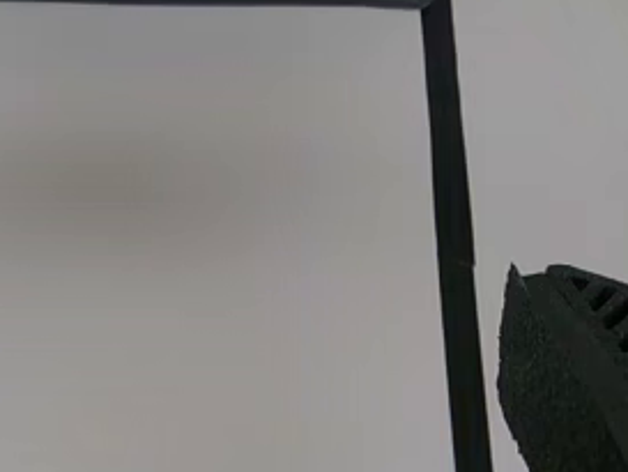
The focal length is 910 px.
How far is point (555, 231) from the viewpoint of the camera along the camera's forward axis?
1.599 feet

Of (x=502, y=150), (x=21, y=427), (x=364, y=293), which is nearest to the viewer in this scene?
(x=21, y=427)

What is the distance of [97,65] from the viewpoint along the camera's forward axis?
0.511 m

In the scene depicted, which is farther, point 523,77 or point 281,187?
point 523,77

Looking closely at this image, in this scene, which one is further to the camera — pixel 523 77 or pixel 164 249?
pixel 523 77

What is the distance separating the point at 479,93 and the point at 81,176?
0.228m

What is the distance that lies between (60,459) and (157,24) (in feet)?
0.836

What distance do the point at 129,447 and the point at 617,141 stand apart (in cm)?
31.2

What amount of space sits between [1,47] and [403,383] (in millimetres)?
296

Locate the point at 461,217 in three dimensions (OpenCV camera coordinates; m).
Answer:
(0.077, -0.010, 0.487)

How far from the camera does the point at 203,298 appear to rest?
457 mm

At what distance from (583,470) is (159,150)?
1.378ft

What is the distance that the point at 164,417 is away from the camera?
0.430 m

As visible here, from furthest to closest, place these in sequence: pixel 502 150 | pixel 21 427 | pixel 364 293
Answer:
pixel 502 150 > pixel 364 293 > pixel 21 427

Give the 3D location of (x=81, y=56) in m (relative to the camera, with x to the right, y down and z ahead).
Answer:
(-0.134, -0.103, 0.513)

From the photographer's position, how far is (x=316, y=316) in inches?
17.99

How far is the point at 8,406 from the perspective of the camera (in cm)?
42.6

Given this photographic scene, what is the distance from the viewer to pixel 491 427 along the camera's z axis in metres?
0.440

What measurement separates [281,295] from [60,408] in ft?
0.400

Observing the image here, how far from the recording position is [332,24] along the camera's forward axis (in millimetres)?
535

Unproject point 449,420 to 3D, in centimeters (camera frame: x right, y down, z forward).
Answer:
(6.5, 8.9, 44.0)

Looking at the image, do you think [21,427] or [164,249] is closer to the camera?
[21,427]

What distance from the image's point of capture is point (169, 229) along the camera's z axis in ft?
1.547
